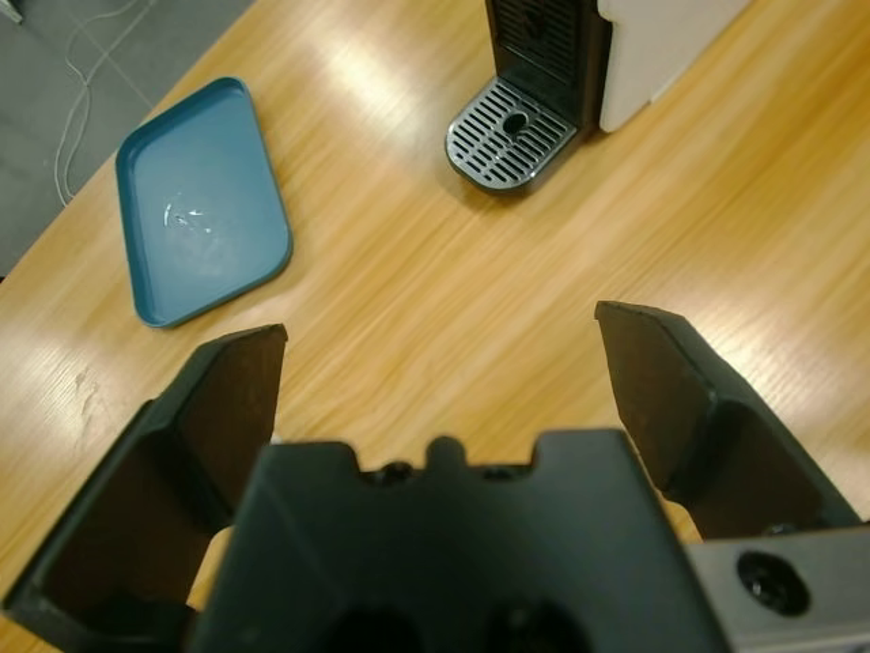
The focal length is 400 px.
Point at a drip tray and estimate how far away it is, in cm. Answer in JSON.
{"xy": [506, 136], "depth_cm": 30.3}
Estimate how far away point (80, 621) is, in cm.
5.3
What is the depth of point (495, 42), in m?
0.28
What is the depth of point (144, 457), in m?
0.07
